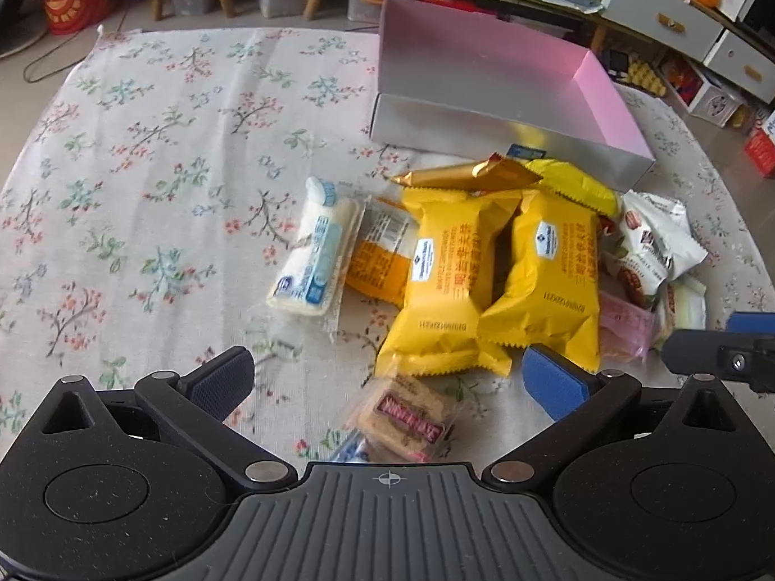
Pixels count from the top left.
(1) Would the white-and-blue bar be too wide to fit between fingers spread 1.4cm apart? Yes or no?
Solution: yes
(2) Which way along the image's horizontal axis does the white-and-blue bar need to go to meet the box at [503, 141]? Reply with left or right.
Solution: right
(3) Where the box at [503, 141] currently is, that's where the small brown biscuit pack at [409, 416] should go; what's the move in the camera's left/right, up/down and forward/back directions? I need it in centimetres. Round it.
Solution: right 8cm, up 17cm and forward 12cm
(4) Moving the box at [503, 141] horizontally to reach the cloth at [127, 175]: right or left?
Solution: left
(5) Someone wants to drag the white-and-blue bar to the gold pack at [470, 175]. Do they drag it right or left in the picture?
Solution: right
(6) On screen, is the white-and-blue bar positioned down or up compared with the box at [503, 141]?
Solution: down
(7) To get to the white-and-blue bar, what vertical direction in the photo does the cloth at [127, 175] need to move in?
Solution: down
